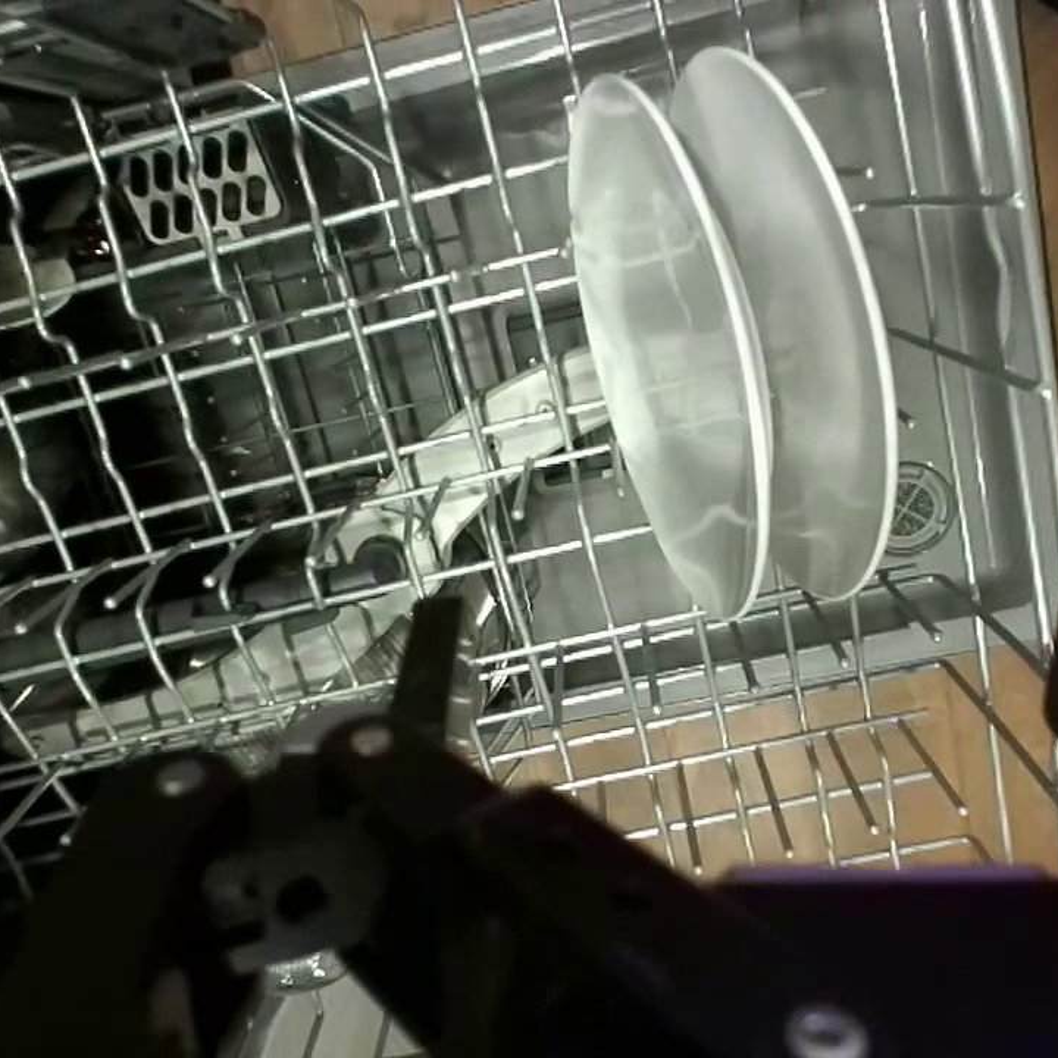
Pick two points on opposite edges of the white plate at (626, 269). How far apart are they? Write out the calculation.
True span ≈ 18.6 cm
Edge pixels: (602, 76), (747, 608)
Span in the image = sqrt((747 - 602)^2 + (608 - 76)^2) = 551 px
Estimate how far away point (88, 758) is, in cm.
57.0
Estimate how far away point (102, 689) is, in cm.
54.9
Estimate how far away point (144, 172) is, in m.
0.657
